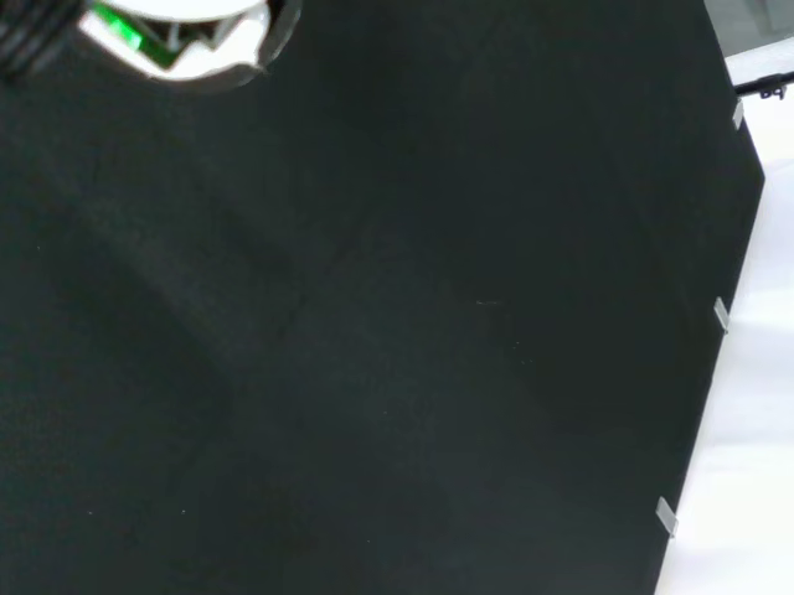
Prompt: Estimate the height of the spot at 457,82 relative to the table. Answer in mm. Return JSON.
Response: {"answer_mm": 0}

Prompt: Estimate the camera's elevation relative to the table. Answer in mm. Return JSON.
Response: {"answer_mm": 323}

